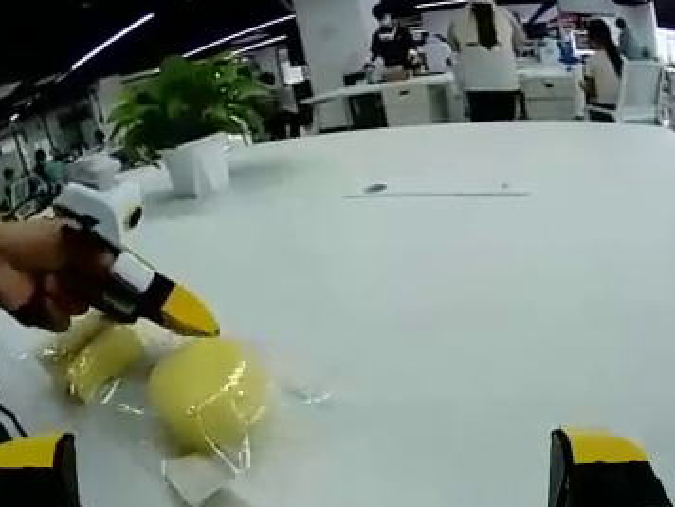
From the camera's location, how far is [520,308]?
1.008 feet

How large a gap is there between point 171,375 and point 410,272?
9.71 inches

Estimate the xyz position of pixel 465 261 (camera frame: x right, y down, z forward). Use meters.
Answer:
(0.131, 0.007, 0.396)

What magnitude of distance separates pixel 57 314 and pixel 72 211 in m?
0.09

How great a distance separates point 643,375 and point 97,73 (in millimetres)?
6936

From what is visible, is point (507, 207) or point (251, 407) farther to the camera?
point (507, 207)

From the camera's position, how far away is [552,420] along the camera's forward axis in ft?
0.66

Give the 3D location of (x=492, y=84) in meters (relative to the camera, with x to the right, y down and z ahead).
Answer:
(0.995, -1.075, 2.255)

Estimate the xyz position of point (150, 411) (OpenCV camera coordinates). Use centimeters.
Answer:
(-14.7, 12.5, 27.5)

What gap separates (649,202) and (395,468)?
19.47 inches

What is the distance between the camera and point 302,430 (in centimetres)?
24.1

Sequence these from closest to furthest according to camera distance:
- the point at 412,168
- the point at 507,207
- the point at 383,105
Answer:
the point at 507,207 → the point at 412,168 → the point at 383,105

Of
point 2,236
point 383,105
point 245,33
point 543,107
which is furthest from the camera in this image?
point 245,33

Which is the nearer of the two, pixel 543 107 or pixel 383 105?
pixel 543 107

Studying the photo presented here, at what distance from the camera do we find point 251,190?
82.3 cm

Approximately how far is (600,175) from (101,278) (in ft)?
2.25

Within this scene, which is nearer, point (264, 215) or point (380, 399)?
point (380, 399)

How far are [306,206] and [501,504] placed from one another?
1.789 ft

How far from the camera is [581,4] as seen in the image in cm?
218.8

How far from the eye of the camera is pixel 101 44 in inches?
174.62

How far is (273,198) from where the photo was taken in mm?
732

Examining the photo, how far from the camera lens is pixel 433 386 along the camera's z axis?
0.835ft

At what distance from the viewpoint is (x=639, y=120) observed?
1.83 m
